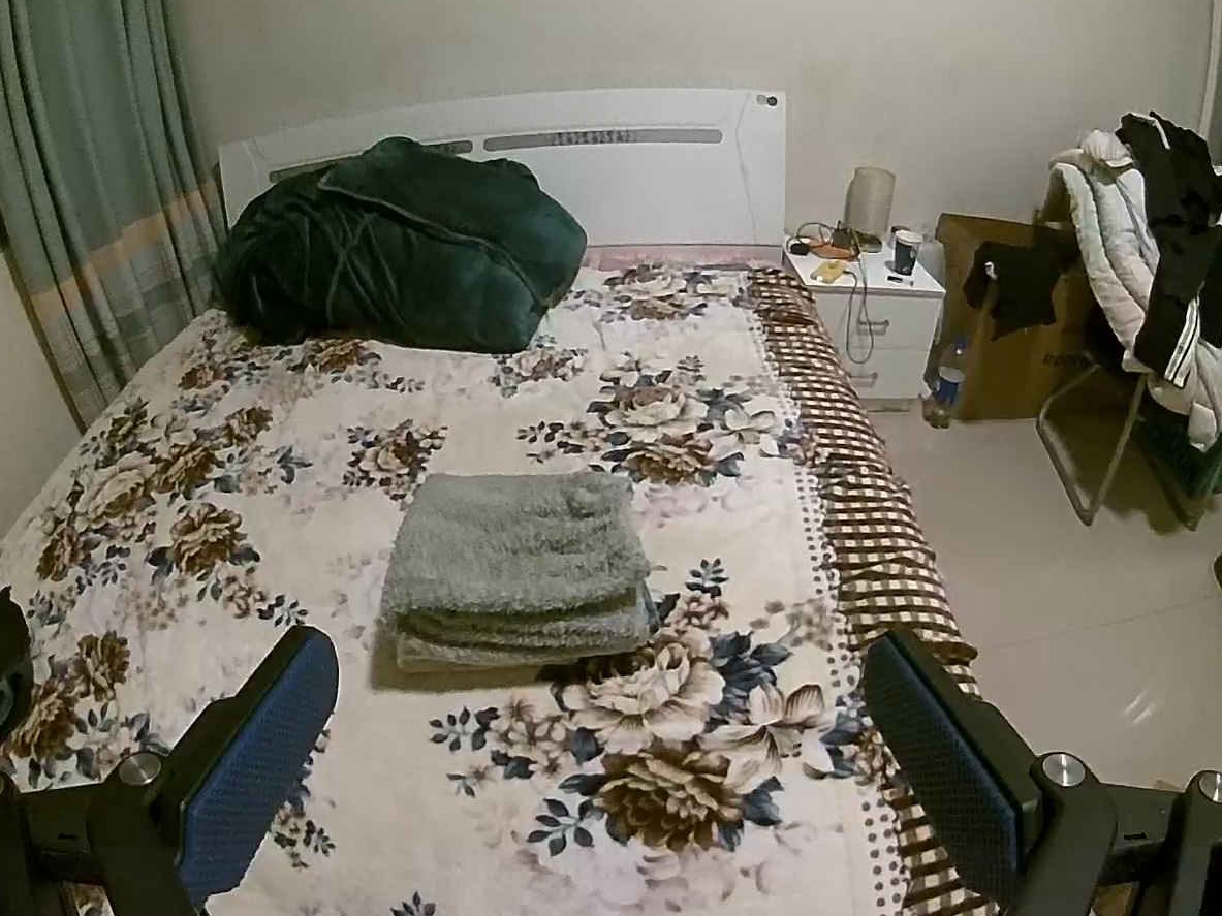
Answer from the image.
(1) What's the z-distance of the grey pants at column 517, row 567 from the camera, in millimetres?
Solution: 691 millimetres from the camera.
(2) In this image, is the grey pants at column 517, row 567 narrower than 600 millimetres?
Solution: Yes
